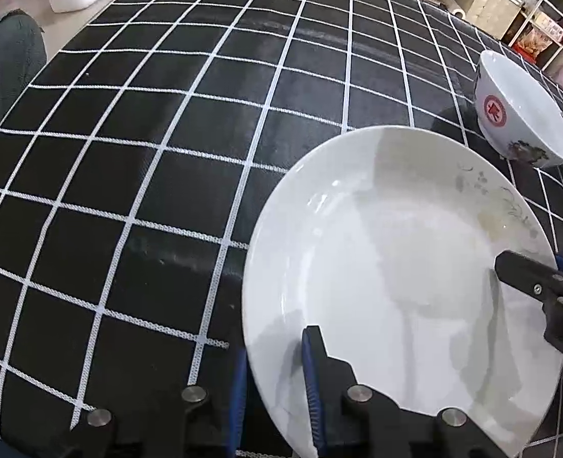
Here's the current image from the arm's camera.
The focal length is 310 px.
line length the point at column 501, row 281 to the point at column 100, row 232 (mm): 222
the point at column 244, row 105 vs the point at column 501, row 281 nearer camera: point at column 501, row 281
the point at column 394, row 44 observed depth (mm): 251
